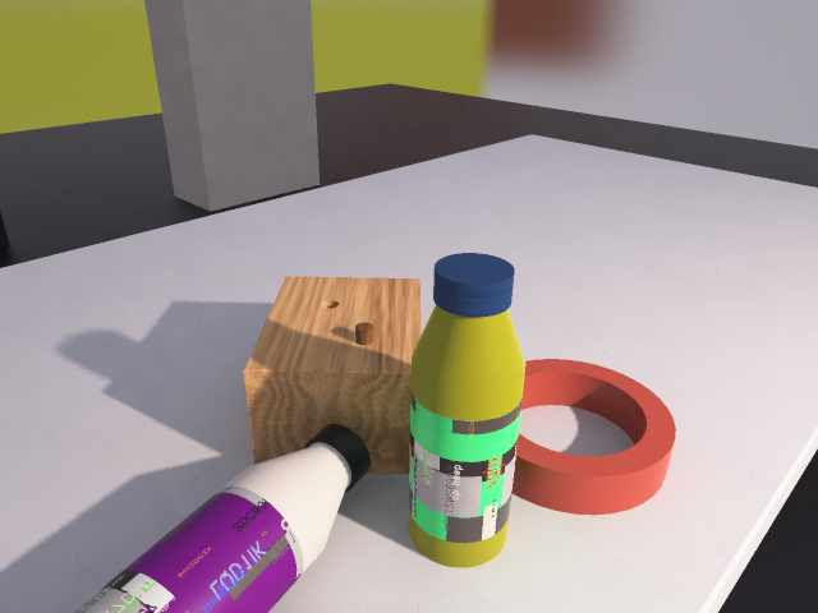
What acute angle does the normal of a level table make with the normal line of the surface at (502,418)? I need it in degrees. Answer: Roughly 89°.
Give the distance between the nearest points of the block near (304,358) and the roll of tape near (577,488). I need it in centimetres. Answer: Roughly 3.0 centimetres.
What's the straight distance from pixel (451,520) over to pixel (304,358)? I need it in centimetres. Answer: Roughly 10.5 centimetres.
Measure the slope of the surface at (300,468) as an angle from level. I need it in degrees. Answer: Roughly 24°.
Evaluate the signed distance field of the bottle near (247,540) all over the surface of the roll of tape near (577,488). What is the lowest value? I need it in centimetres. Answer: Roughly 6.2 centimetres.
